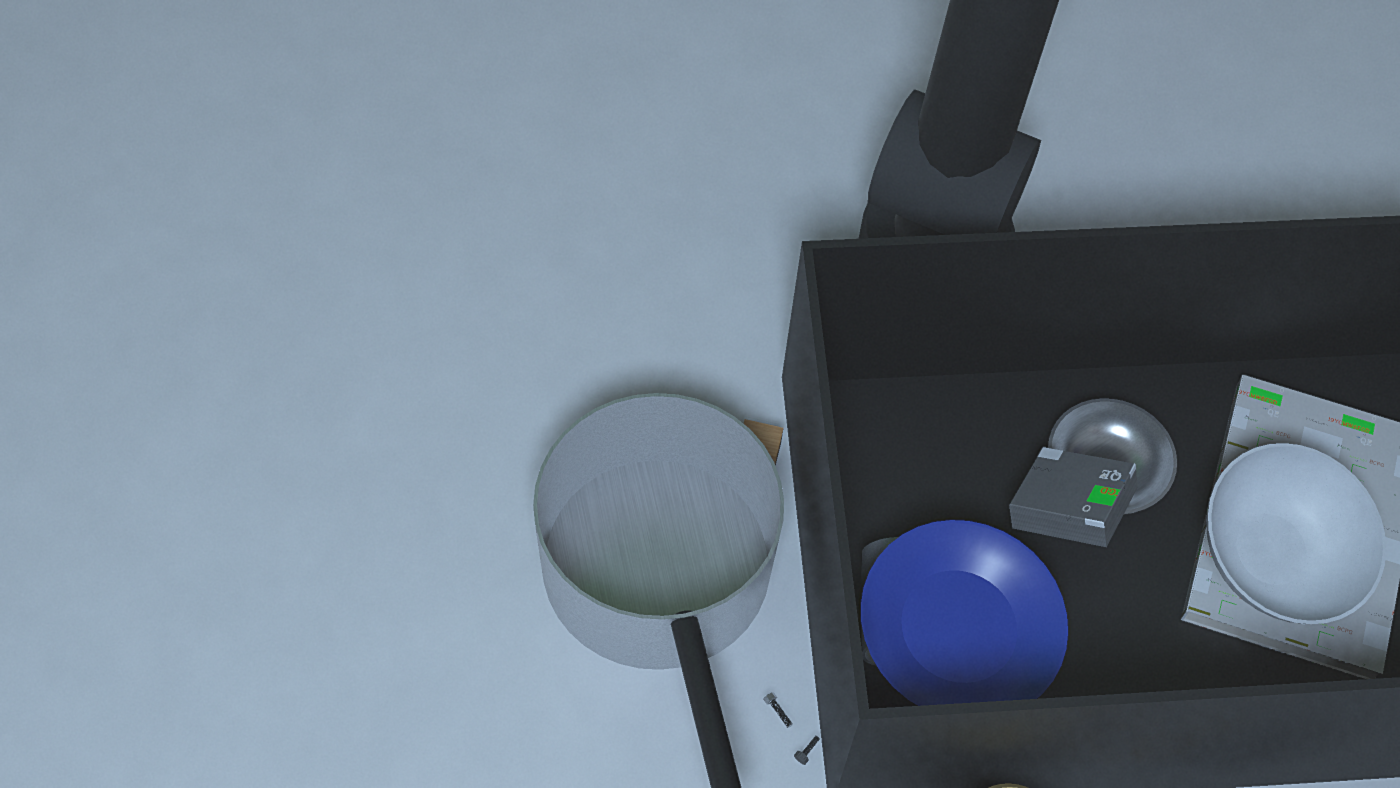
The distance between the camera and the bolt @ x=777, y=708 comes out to 1.58 m.
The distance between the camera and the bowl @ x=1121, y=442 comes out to 1.71 m.
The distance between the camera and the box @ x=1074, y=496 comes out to 1.60 m.
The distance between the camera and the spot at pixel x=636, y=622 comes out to 1.51 m.
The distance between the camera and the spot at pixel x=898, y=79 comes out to 1.91 m.
